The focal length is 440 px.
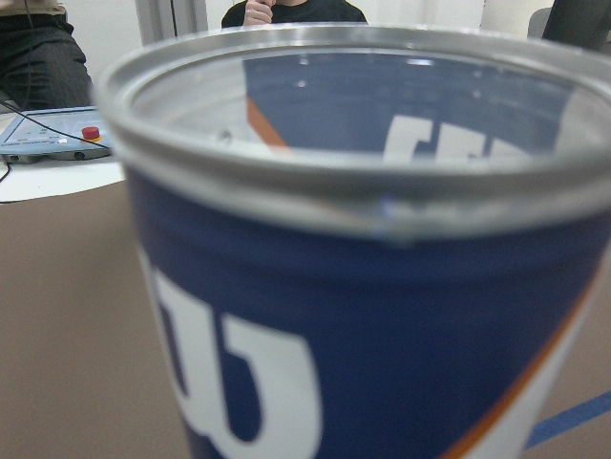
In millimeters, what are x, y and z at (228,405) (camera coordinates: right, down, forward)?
(-22, 50, 127)

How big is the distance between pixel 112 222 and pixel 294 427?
1.206ft

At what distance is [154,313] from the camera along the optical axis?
323 millimetres

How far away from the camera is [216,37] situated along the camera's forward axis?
20.5cm

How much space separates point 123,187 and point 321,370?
42.9cm

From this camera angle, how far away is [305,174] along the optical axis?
11.9cm

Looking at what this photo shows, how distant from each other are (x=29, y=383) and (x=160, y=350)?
0.260ft

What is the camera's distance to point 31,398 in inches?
10.43

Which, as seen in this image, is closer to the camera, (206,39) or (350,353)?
(350,353)

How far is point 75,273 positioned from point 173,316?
10.50 inches

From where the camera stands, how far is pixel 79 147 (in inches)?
30.65

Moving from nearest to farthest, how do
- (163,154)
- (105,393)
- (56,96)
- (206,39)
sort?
(163,154), (206,39), (105,393), (56,96)

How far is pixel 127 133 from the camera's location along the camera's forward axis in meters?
0.148

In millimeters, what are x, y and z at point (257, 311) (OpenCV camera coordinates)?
(-13, 21, 115)

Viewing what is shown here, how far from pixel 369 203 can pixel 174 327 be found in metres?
0.074

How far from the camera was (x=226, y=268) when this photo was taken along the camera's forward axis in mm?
119

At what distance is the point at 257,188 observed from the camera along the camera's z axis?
0.392 ft

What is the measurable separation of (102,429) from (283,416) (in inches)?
7.12

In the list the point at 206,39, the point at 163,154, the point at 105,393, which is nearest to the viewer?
the point at 163,154

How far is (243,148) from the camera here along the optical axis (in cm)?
11.8

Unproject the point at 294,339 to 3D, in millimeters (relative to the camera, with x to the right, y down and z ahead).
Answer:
(-3, 28, 115)

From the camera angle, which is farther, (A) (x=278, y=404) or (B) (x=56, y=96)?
(B) (x=56, y=96)

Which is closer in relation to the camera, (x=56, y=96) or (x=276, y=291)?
(x=276, y=291)
